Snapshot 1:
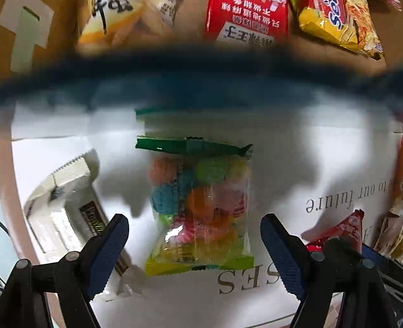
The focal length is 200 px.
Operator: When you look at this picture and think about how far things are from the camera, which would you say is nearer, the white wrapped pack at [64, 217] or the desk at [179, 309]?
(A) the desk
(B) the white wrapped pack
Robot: B
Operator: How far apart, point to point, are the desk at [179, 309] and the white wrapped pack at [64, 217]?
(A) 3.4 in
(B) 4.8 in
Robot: B
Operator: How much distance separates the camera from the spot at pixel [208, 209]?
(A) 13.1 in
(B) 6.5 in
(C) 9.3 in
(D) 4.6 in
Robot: D
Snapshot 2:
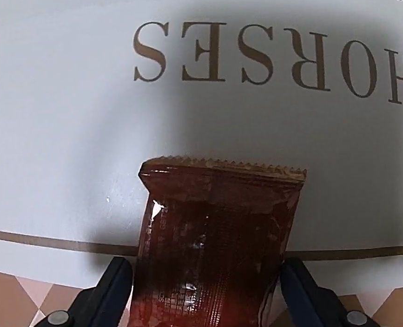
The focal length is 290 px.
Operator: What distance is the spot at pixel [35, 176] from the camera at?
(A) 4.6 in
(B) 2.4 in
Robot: A
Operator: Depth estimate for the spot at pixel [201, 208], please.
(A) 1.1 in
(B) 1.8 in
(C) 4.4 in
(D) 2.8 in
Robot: C
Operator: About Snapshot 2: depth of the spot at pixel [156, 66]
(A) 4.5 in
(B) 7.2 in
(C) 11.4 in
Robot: A
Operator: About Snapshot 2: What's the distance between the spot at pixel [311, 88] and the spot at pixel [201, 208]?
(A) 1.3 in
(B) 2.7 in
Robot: B
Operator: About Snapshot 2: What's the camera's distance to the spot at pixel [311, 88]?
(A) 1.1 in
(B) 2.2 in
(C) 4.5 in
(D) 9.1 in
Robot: C
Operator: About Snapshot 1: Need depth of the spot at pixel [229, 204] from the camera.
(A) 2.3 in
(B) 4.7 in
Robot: B
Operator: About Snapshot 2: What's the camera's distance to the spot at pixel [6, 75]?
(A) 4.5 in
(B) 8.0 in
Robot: A
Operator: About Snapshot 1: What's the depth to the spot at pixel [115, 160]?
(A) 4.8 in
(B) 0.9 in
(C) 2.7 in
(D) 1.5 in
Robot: A
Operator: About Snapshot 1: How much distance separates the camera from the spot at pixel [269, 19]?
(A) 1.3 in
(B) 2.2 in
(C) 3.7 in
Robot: C
